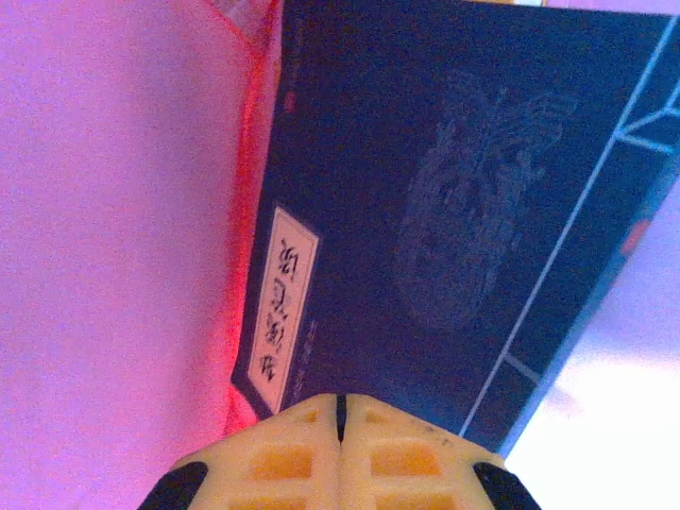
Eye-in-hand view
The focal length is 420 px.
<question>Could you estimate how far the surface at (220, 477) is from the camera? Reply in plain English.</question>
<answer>The photo places the surface at (220, 477) at a depth of 59mm.</answer>
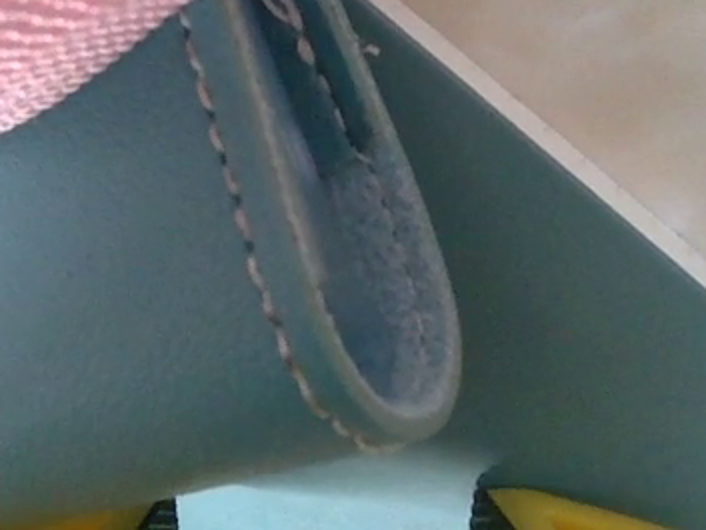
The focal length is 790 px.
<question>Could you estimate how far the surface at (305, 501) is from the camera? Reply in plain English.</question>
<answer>The photo places the surface at (305, 501) at a depth of 109mm.</answer>
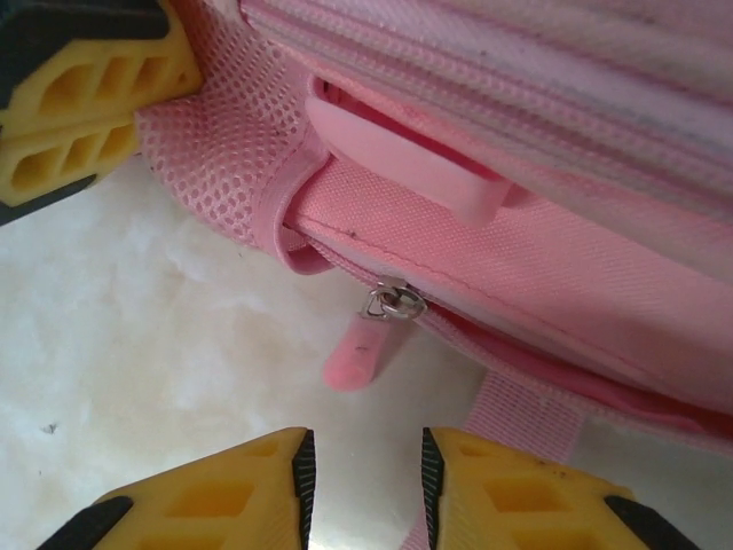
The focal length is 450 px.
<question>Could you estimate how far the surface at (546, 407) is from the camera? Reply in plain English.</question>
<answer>The photo places the surface at (546, 407) at a depth of 114mm.</answer>
